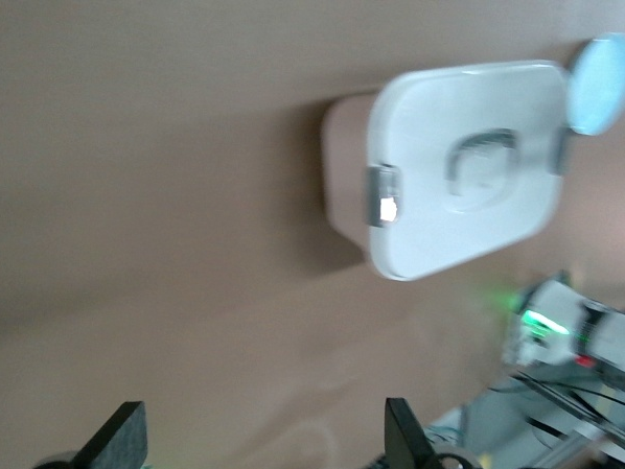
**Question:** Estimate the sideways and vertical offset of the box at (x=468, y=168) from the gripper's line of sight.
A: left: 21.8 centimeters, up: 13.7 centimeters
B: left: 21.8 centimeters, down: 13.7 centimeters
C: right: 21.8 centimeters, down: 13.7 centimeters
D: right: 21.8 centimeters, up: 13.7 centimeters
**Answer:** D

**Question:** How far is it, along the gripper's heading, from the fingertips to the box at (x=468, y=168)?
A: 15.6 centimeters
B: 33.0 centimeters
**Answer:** B

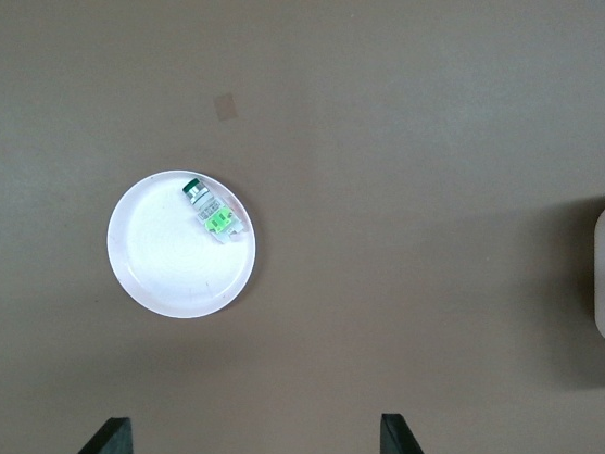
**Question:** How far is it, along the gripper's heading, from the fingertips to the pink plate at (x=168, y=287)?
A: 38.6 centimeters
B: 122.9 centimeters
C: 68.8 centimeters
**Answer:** A

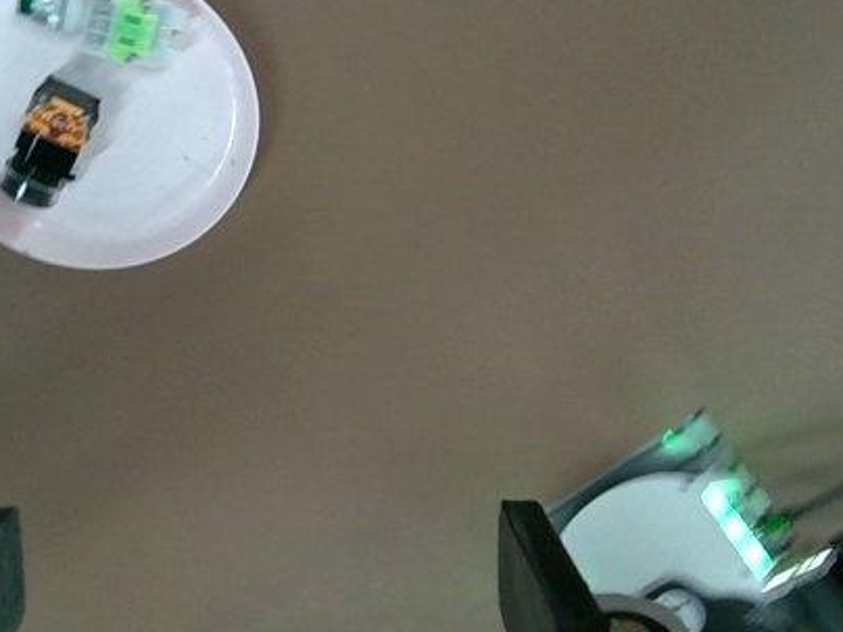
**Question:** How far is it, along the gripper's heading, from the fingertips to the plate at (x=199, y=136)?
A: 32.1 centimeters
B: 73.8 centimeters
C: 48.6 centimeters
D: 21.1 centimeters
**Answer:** A

